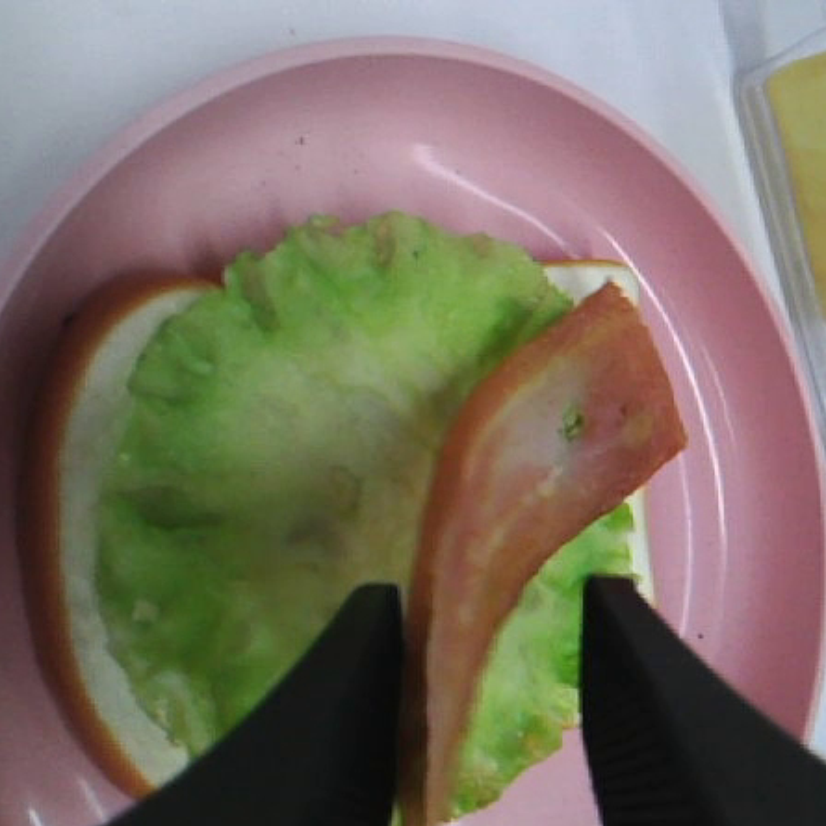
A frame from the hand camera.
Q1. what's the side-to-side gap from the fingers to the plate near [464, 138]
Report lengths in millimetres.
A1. Left: 3mm.

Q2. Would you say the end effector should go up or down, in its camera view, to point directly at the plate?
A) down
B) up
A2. B)

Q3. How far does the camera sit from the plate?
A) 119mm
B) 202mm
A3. B)

